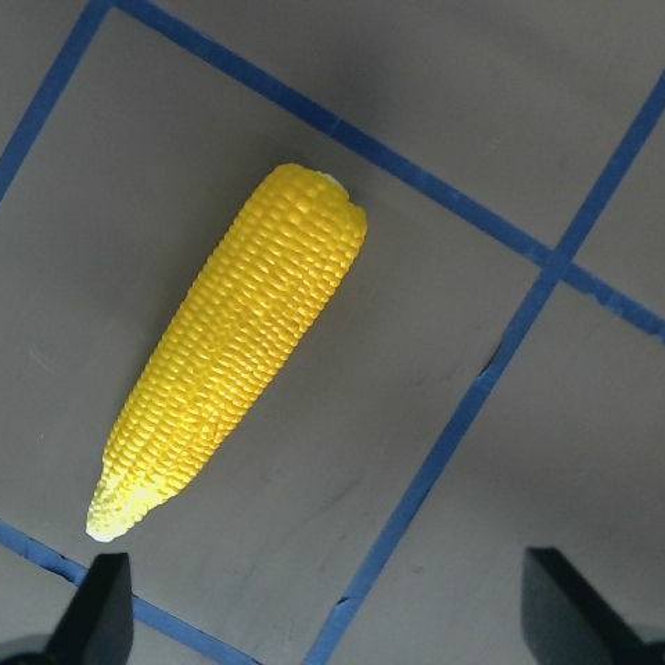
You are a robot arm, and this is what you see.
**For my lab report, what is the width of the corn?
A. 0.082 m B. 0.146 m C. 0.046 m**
C.

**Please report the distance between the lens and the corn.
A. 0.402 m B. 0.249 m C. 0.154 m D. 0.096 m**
B.

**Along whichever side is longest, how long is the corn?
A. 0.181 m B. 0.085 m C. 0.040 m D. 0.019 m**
A.

